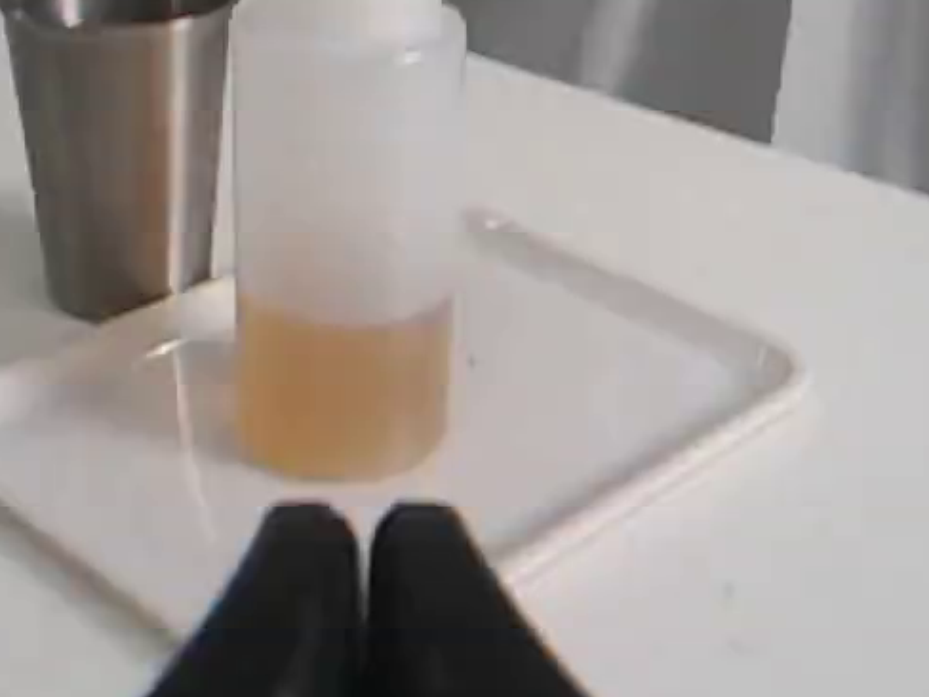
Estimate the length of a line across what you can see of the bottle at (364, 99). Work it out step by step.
Actual size: about 6.7 cm
Endpoints: (235, 99), (459, 99)
Size in the image = 459 - 235 = 224 px
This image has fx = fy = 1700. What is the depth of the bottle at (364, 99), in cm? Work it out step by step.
Distance = focal length * actual size / size in the image = 1700 * 6.7 / 224 = 50.8 cm
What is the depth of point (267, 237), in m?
0.51
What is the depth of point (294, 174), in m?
0.50
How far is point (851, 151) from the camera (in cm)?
132.4
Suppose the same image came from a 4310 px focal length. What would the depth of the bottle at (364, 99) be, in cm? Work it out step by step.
Distance = focal length * actual size / size in the image = 4310 * 6.7 / 224 = 128.9 cm
